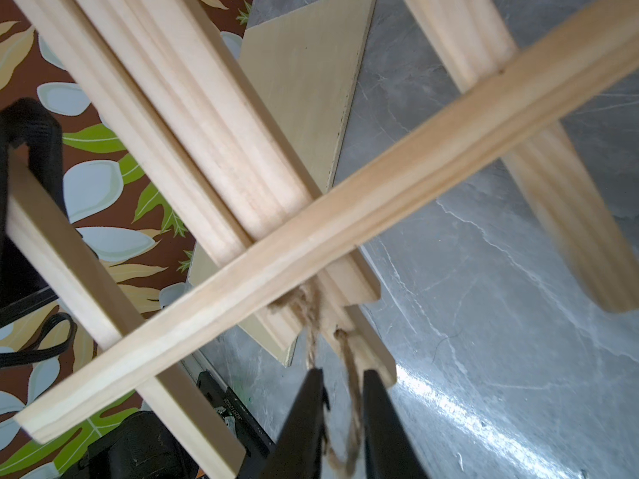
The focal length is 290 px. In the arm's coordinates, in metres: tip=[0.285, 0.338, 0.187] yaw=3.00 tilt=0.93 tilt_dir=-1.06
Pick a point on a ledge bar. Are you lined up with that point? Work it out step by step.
Ledge bar: pixel (377, 195)
Where the gripper would land, going straight down: (391, 367)
Offset right in the picture ≈ 0.030 m (measured parallel to the ground, though from here the point appears left of the landing spot)
Offset up in the picture ≈ 0.049 m
Picture right, in the arm's axes = (cos(yaw), sin(yaw)) = (cos(3.00), sin(3.00)) = (-0.990, 0.141)
Picture up, in the arm's axes = (-sin(yaw), cos(yaw)) = (-0.141, -0.990)
Move = offset right × picture right + offset up × picture up = 0.030 × (-0.990, 0.141) + 0.049 × (-0.141, -0.990) = (-0.037, -0.044) m
Target = tip + move = (0.285, 0.338) + (-0.037, -0.044) = (0.248, 0.294) m
Distance to move = √((-0.037)² + (-0.044)²) = 0.057 m
Lined up (within 0.02 m)? 0.057 ≥ 0.02, so no
